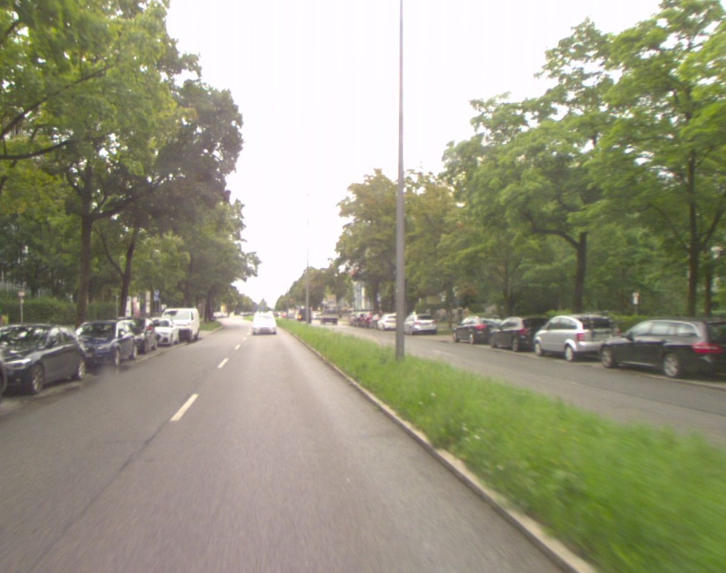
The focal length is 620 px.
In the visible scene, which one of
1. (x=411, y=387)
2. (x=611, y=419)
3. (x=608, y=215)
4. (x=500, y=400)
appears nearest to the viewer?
(x=500, y=400)

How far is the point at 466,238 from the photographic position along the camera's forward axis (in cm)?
3606

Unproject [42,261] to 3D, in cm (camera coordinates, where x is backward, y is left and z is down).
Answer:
(-5002, 2784, -219)

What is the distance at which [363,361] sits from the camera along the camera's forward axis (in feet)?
48.3

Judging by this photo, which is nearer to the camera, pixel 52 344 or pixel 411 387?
pixel 411 387

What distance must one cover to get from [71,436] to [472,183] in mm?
25871

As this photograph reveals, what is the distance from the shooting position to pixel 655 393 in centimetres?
1406

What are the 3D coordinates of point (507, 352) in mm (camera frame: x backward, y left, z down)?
(-26548, -5545, 2754)

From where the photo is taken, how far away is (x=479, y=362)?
2078cm

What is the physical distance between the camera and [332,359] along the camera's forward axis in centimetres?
1782

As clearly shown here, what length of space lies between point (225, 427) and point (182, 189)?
49.2ft

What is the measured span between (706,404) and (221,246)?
4921 cm

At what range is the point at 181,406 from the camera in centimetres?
1074

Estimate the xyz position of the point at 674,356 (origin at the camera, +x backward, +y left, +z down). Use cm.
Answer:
(-1680, -741, 177)

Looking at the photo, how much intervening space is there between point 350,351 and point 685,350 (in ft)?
26.1

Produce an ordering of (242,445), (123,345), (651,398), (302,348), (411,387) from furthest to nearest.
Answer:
(302,348) → (123,345) → (651,398) → (411,387) → (242,445)

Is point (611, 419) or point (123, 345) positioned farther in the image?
point (123, 345)

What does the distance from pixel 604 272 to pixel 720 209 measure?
2652 cm

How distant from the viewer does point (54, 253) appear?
4907 cm

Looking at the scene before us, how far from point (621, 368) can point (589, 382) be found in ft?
15.0

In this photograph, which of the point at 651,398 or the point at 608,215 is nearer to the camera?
the point at 651,398

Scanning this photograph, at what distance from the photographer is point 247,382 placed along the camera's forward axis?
14.2 m

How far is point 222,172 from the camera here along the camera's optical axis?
74.0 ft
